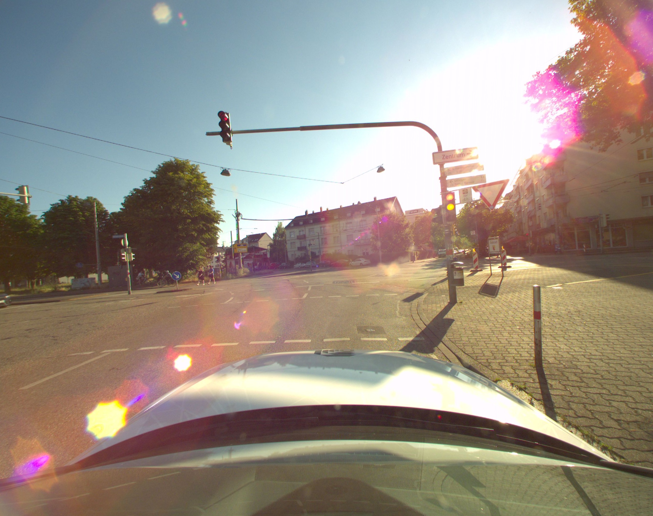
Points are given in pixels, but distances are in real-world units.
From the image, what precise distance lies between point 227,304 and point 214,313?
141cm

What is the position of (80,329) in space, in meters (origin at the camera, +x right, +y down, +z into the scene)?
(-7.15, 2.06, 6.98)

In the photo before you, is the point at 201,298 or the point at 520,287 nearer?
the point at 520,287

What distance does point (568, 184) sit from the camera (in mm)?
31688

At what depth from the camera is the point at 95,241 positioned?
35.4 meters

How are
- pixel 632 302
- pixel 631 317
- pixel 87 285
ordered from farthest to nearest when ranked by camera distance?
pixel 87 285 > pixel 632 302 > pixel 631 317

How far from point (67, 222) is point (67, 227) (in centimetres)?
64

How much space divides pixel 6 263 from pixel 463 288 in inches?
2137

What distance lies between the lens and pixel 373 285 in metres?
11.7

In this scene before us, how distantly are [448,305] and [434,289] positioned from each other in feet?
9.34

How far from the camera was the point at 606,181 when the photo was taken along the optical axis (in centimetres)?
2992

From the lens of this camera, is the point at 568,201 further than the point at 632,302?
Yes

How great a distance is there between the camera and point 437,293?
8652 mm

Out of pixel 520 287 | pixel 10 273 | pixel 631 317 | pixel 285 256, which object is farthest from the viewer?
pixel 285 256

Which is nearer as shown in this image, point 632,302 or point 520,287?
point 632,302

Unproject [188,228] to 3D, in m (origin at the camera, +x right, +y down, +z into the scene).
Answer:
(-16.58, -3.20, 28.41)

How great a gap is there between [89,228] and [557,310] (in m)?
50.8

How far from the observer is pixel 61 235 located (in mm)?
32760

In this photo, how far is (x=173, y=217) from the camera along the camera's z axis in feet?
113

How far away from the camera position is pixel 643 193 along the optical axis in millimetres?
28467

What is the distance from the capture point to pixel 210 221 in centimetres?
3246

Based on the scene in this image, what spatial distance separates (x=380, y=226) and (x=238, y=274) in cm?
2849

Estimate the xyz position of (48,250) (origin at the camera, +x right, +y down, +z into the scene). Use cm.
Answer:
(-3981, -83, 3438)
